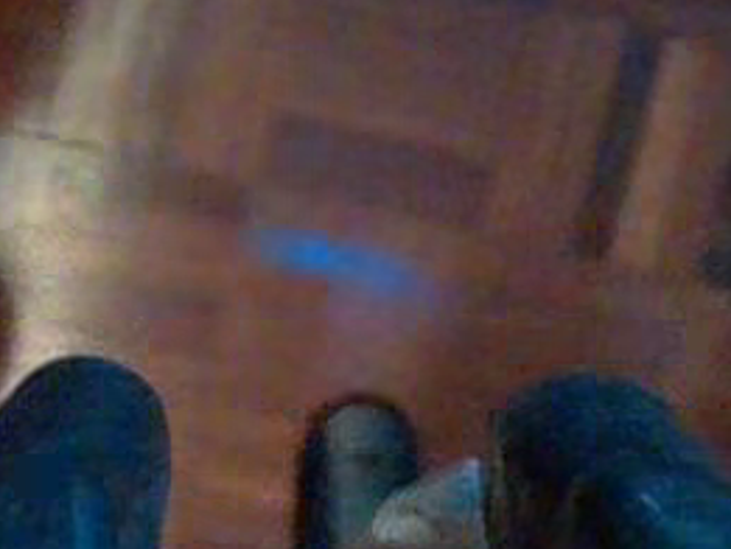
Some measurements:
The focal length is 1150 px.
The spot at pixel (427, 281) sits 0.655 m from the camera.
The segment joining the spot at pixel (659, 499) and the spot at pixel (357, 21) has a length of 0.586 m.
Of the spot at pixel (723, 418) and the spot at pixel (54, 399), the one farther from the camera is the spot at pixel (723, 418).
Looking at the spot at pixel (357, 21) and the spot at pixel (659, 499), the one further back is the spot at pixel (357, 21).
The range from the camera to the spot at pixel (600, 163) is 0.665 m.
